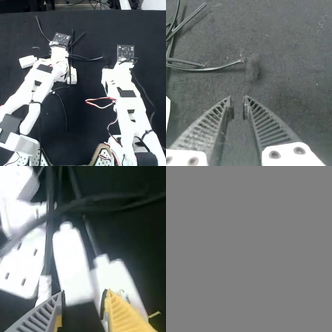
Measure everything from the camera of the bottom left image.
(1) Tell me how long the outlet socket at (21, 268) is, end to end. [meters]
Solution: 0.047m.
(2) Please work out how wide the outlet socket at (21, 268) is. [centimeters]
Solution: 3.0cm.
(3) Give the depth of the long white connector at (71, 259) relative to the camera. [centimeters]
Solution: 15.0cm.
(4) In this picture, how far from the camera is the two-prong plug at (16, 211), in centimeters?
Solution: 15.2cm.
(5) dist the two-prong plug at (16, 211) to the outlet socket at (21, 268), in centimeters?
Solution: 4.1cm.
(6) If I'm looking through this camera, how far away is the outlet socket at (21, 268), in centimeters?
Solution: 15.5cm.
